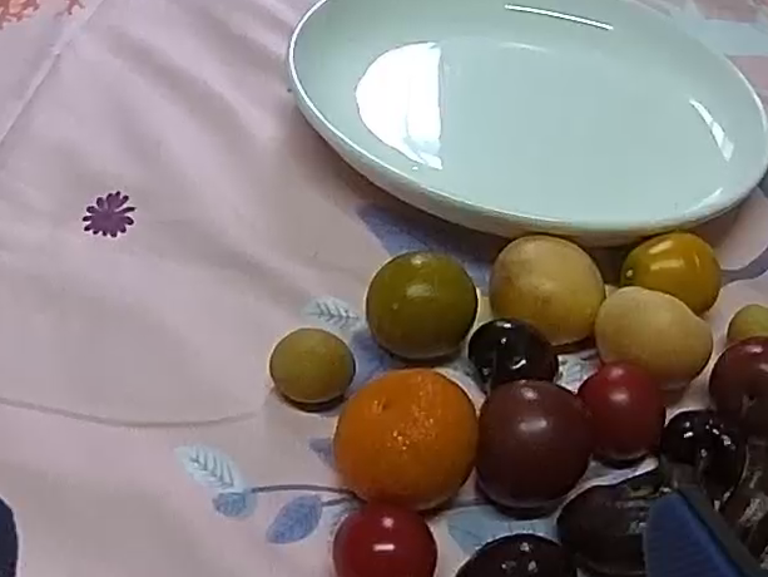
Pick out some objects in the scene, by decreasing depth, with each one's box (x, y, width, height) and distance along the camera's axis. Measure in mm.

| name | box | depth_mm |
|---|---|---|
| yellow potato | [489, 236, 116, 110] | 274 |
| green round fruit | [365, 251, 114, 113] | 264 |
| dark purple fruit | [467, 319, 91, 74] | 259 |
| green round fruit | [269, 329, 87, 79] | 258 |
| yellow potato | [595, 286, 119, 103] | 250 |
| red tomato | [578, 361, 87, 102] | 238 |
| dark purple fruit | [656, 409, 91, 98] | 232 |
| dark purple fruit | [476, 380, 117, 136] | 223 |
| orange citrus fruit | [333, 369, 144, 140] | 221 |

